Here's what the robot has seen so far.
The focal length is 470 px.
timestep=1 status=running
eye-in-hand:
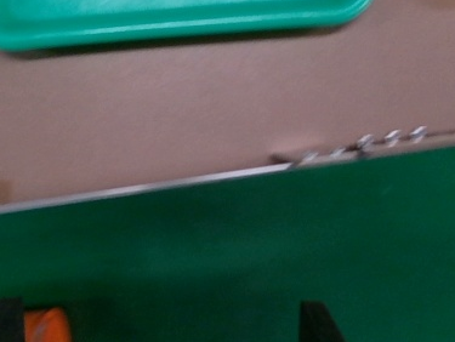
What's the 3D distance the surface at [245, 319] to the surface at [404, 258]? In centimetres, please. 8.9
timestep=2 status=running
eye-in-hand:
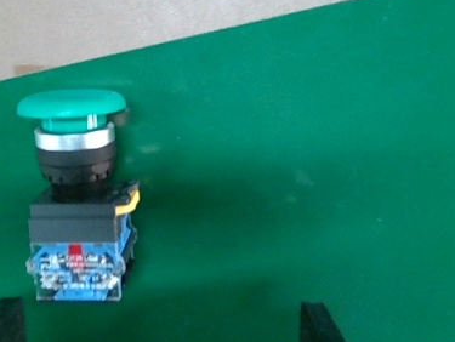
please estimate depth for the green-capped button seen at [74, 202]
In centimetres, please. 16.3
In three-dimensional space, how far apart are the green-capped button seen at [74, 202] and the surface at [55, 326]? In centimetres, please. 6.9
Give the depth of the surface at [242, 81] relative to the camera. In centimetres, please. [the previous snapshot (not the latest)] 30.6
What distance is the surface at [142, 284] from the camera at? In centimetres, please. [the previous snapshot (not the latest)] 24.6
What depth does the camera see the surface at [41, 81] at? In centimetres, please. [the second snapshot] 18.4
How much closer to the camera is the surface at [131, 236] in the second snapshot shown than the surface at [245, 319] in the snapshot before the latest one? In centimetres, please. 6.5
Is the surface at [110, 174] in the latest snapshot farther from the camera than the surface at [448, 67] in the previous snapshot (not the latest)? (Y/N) N
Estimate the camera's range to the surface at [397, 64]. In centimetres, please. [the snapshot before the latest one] 31.1
